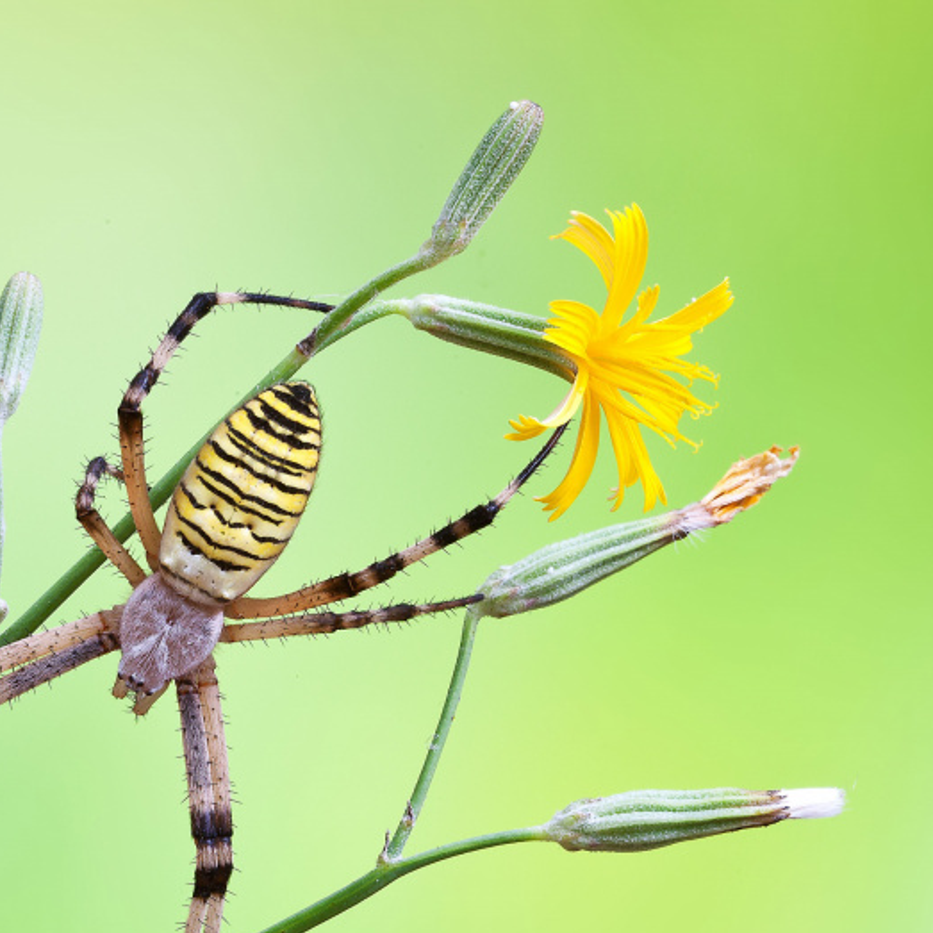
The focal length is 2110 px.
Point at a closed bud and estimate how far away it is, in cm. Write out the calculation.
Location: (627, 541)
Edges: (473, 609), (794, 462)
Size in pixels = sqrt((794 - 473)^2 + (609 - 462)^2) = 353 px
Real size: about 1.5 cm
Distance from the camera = focal length * real size / size in pixels = 2110 * 1.5 / 353 = 9.0 cm
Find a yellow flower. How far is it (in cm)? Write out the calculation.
Location: (623, 361)
Edges: (612, 507), (637, 207)
Size in pixels = sqrt((637 - 612)^2 + (507 - 207)^2) = 301 px
Real size: about 1.2 cm
Distance from the camera = focal length * real size / size in pixels = 2110 * 1.2 / 301 = 8.4 cm
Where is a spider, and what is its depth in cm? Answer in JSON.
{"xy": [179, 619], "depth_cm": 10.2}
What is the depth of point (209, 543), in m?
0.095
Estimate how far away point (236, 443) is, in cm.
8.9
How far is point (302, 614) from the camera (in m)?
0.101
